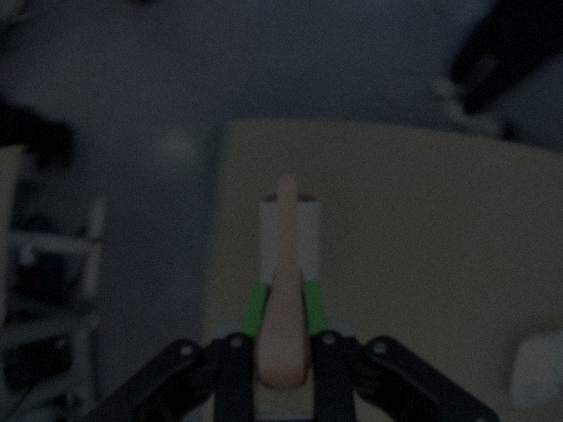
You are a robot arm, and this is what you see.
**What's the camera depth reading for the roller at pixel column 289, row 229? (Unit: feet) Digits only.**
0.6

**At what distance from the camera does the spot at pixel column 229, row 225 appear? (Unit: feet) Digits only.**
1.6

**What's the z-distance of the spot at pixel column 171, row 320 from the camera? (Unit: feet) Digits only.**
4.6

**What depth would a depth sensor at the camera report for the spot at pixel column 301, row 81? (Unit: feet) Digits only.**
4.9

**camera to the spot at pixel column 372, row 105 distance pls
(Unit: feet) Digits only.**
4.7

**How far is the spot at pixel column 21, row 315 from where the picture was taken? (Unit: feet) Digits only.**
4.2

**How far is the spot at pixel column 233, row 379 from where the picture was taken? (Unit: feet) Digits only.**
0.3

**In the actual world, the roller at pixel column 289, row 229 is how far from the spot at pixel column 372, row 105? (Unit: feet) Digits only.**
4.8

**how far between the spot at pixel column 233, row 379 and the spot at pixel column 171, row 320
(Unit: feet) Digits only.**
4.8

